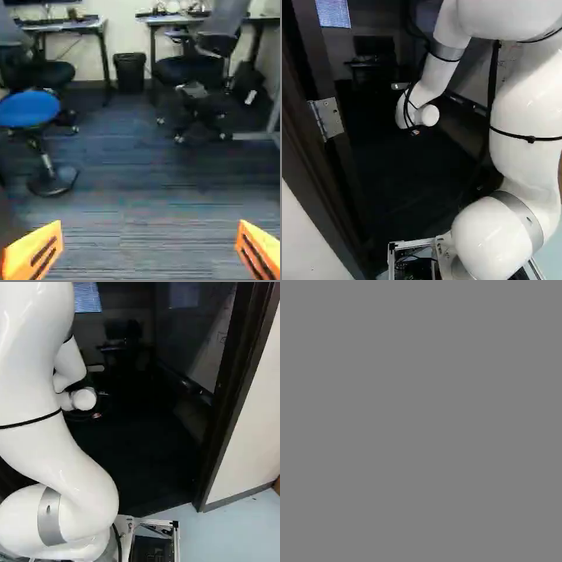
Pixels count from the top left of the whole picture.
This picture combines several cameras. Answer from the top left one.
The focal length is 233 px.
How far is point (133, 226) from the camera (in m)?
1.287
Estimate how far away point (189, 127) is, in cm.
210.3
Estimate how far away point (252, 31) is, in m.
2.558
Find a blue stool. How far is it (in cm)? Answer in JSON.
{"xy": [27, 110], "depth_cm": 118.6}
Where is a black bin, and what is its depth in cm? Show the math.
Position in the image: (131, 71)
Opposite edges: (117, 73), (144, 73)
Apparent size = 144 − 117 = 27 px
Actual size ≈ 31.9 cm
Depth = focal length × actual size / apparent size = 233 × 31.9 / 27 = 275.3 cm
